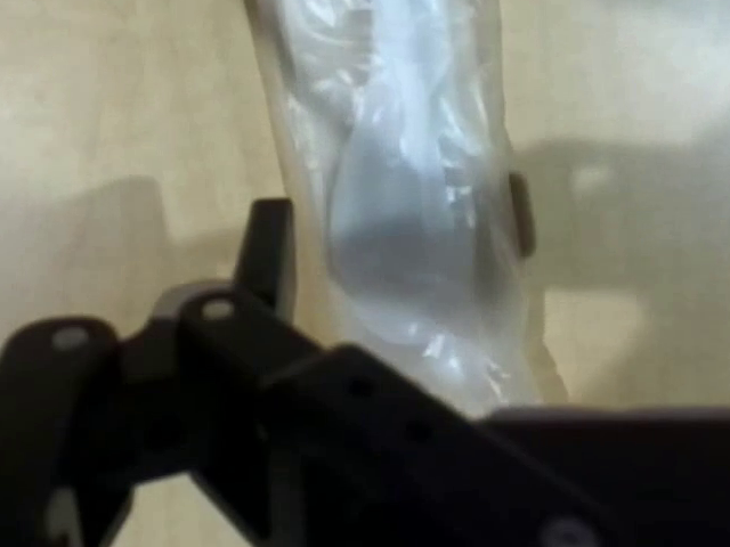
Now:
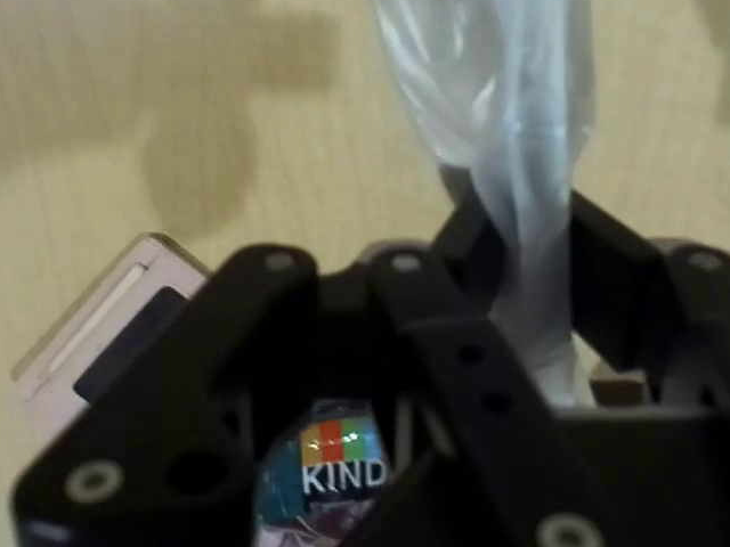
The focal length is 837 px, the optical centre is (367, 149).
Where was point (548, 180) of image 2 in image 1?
moved
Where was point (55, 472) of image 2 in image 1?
on the gripper
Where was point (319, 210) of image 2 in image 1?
out of view
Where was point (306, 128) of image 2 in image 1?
out of view
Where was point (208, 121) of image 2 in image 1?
out of view
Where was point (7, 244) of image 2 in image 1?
out of view
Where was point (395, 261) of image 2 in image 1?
on the gripper
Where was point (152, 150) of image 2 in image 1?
out of view
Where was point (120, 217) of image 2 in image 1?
out of view
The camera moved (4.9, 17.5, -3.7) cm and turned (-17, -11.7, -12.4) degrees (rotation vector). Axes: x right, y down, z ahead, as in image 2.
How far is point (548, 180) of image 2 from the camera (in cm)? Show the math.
In image 1: it moved, so can't triangulate
Estimated depth ~ 14.7 cm
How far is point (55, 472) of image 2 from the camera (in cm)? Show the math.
In image 1: it moves with the camera, so can't triangulate
Estimated depth ~ 8.5 cm
